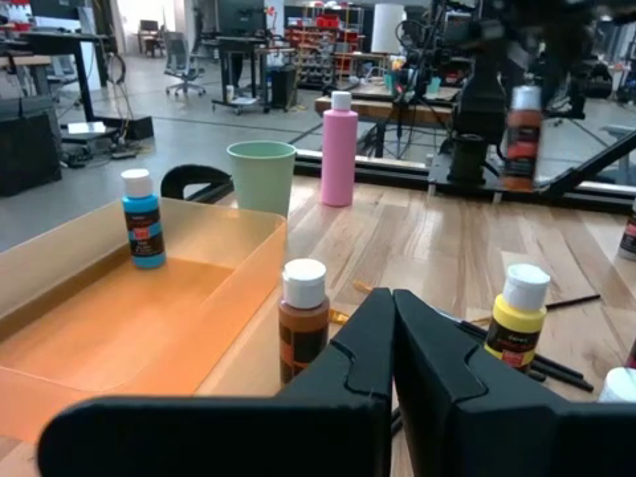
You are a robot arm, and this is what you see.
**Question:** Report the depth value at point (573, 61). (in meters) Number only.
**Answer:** 0.386

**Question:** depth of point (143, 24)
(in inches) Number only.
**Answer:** 192.8

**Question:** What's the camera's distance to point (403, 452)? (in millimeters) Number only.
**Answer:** 251

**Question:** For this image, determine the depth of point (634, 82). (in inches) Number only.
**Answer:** 139.2

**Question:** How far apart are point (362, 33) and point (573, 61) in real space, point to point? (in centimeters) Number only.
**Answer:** 434.4

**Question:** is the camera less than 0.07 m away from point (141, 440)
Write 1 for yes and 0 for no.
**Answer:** 1

